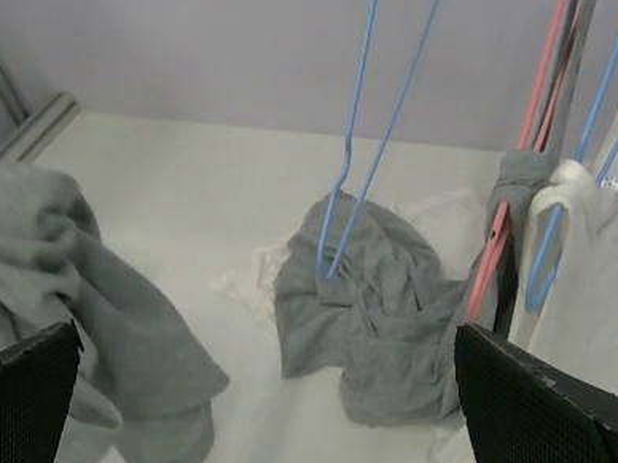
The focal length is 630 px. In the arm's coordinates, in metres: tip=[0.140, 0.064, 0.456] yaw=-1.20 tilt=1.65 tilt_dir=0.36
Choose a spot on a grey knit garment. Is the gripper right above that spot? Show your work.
Grey knit garment: at (19, 220)
Going straight down, the gripper lands: below the picture
Error right in the picture ≈ -0.159 m
Error up in the picture ≈ 0.170 m
Picture right, in the arm's axes = (cos(yaw), sin(yaw)) = (cos(-1.20), sin(-1.20)) = (0.362, -0.932)
Picture up, in the arm's axes = (-sin(yaw), cos(yaw)) = (0.932, 0.362)
Move = error right × picture right + error up × picture up = -0.159 × (0.362, -0.932) + 0.170 × (0.932, 0.362) = (0.101, 0.210) m
New position = tip + move = (0.140, 0.064) + (0.101, 0.210) = (0.241, 0.274) m
Distance to move = √(0.101² + 0.210²) = 0.233 m
Lined up (within 0.02 m)? 0.233 ≥ 0.02, so no
